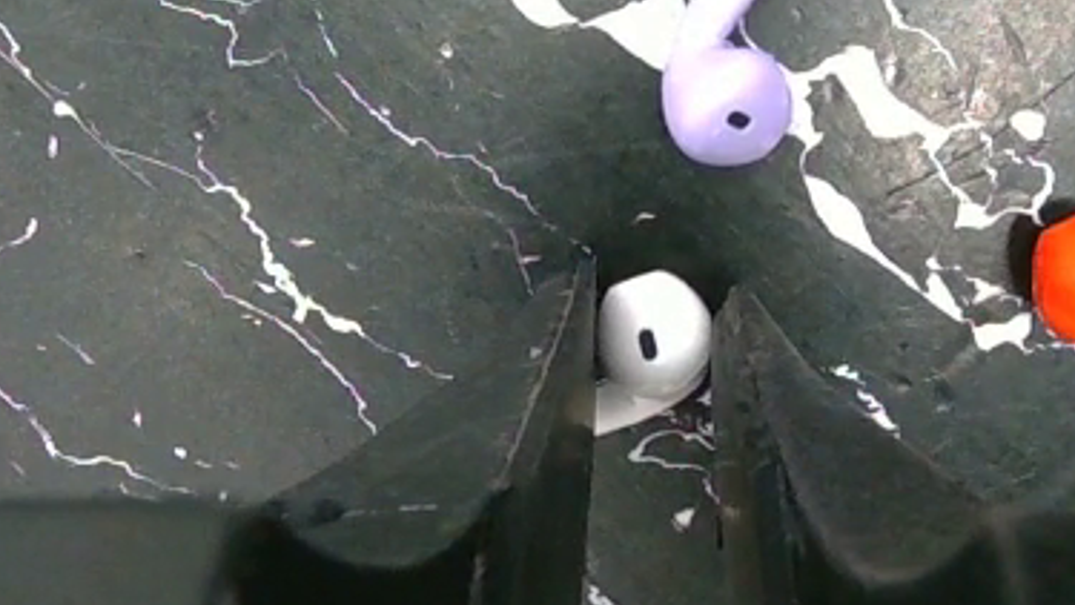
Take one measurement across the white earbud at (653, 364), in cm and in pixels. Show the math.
Actual span ≈ 1.8 cm
Edges: (653, 273), (653, 414)
Apparent span = 414 - 273 = 141 px
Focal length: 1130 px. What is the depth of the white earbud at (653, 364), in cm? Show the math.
Distance = focal length * actual span / apparent span = 1130 * 1.8 / 141 = 14.4 cm
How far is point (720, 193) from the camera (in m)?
0.15
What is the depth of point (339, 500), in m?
0.07
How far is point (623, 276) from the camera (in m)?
0.15
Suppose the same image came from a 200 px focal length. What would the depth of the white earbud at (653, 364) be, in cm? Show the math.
Distance = focal length * actual span / apparent span = 200 * 1.8 / 141 = 2.6 cm
